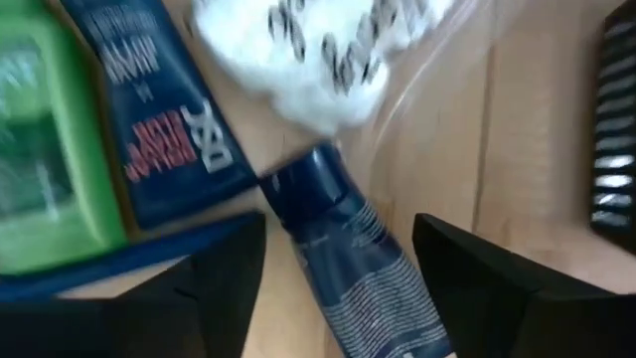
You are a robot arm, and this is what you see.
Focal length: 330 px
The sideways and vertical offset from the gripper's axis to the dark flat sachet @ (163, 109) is 60 mm to the left and 40 mm up.
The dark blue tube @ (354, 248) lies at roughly 100 mm from the camera.
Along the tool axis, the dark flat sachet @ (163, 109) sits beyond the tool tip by 9 mm.
